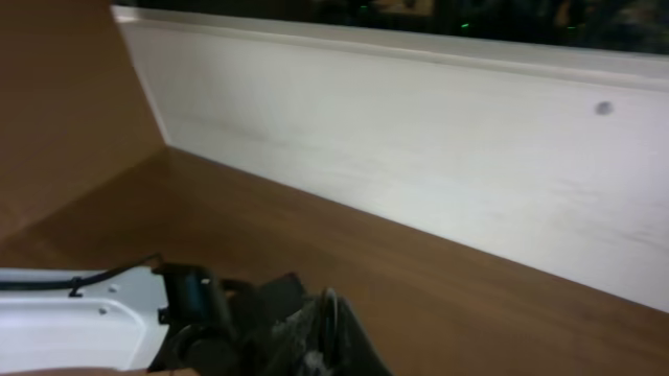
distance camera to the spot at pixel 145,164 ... 101.1 cm
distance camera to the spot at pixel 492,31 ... 52.8 cm
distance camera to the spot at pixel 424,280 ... 64.6 cm
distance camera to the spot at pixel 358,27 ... 61.8 cm
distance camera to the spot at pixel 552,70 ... 46.7 cm
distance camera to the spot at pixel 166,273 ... 28.7 cm
